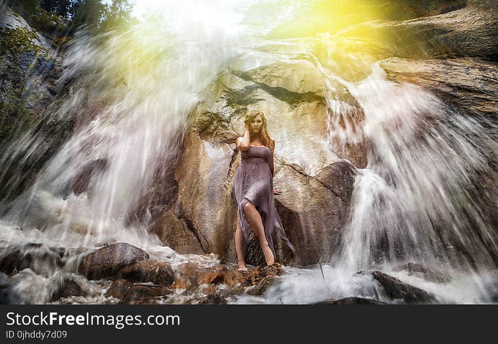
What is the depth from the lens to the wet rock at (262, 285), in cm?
357.8
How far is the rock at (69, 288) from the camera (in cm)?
365.2
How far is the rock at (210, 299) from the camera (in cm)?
334.6
